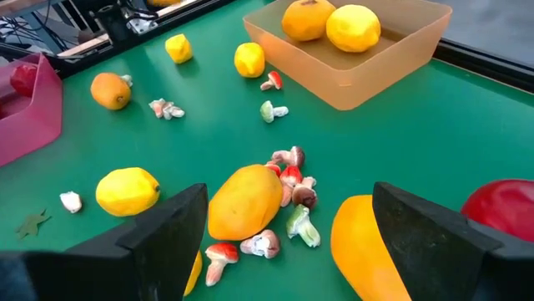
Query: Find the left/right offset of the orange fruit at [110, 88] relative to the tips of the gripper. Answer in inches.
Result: Close to 10.4 inches left.
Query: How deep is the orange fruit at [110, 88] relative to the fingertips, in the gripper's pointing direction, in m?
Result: 0.352 metres more.
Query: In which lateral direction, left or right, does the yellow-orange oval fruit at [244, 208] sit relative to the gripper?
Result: The answer is left.
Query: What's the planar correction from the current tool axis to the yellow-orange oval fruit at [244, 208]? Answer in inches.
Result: It's 1.2 inches left and 2.9 inches down.
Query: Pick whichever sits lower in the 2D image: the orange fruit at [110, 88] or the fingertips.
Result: The fingertips are lower in the 2D image.
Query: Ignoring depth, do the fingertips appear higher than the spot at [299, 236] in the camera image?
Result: Yes.
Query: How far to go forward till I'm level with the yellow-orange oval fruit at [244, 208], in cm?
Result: 10.4 centimetres forward.
